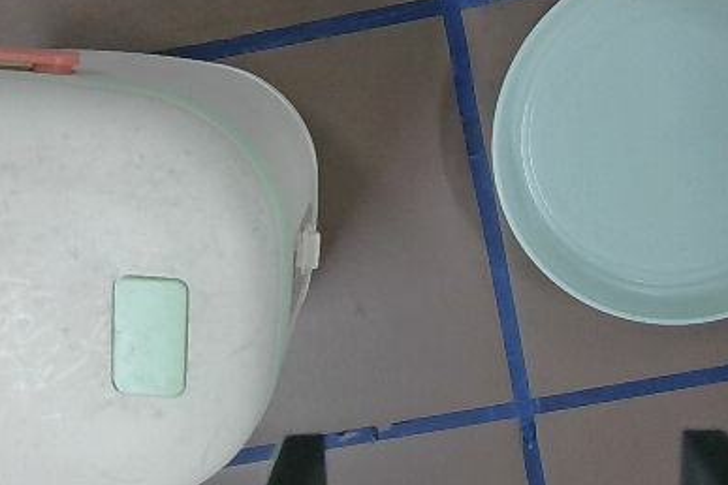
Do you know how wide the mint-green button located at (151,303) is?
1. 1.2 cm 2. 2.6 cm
2
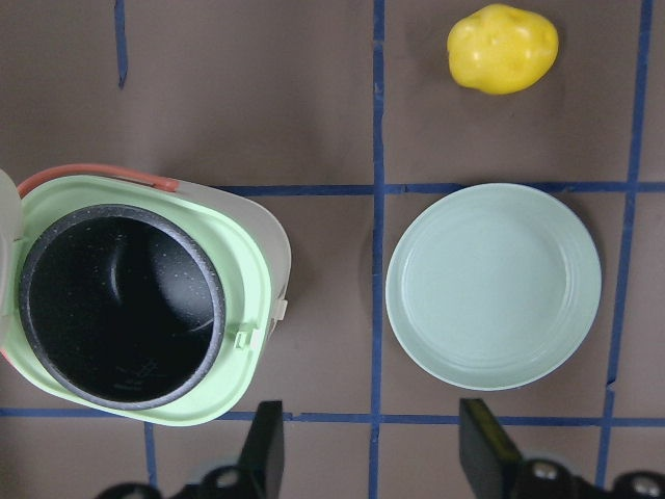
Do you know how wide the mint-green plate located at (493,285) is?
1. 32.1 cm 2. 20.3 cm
2
